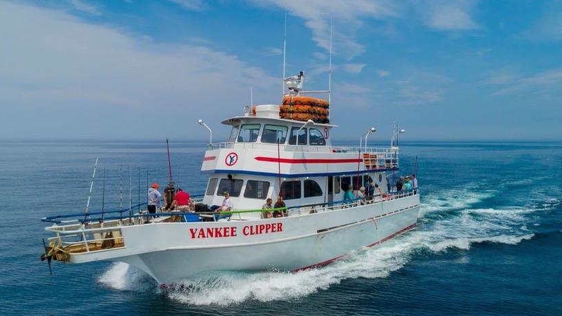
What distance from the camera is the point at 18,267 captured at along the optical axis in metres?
16.2

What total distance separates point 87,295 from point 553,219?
26775 mm

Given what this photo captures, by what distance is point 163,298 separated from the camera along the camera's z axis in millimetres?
12866

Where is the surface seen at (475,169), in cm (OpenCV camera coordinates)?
(2730, 166, 5802)

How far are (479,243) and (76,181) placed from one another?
131 feet

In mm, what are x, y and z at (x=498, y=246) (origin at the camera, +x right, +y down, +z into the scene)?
(10617, 4340, 20124)

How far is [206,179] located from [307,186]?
30314 mm

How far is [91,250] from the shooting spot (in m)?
10.4

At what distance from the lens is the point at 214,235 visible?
12.3 meters

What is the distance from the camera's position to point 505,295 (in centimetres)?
1413

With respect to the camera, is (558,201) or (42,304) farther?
(558,201)

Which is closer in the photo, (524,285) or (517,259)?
(524,285)

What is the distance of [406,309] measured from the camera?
12.9 m

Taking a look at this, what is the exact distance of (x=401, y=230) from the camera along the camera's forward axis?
21988 mm

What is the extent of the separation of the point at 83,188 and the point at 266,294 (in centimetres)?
3160

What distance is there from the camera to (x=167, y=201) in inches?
568

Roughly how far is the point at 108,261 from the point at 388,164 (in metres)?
15.2

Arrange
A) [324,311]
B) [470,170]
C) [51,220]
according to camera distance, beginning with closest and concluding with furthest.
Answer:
[51,220]
[324,311]
[470,170]

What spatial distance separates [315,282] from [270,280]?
173cm

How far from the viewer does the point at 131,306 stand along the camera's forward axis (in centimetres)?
1269

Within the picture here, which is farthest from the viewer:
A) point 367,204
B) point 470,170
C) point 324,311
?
point 470,170

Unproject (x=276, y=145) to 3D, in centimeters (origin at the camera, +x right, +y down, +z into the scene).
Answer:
(-19, -47, 1579)

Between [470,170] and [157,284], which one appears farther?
[470,170]
